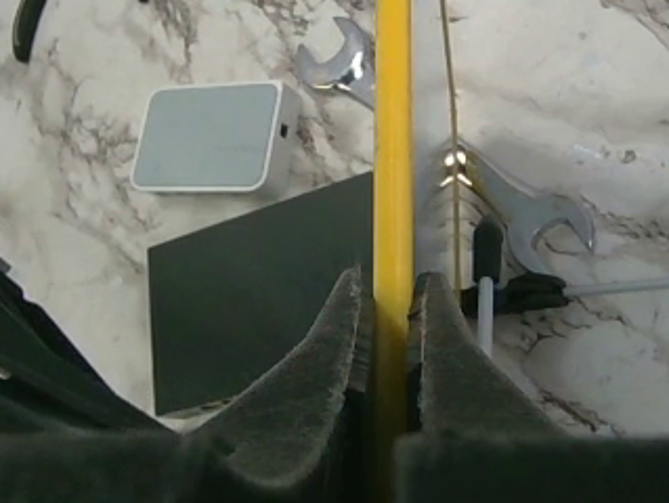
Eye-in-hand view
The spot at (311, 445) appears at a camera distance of 0.076 m.
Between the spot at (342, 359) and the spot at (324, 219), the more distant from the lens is the spot at (324, 219).
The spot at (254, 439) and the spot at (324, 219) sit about 0.373 m from each other.
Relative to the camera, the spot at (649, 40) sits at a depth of 0.404 m.
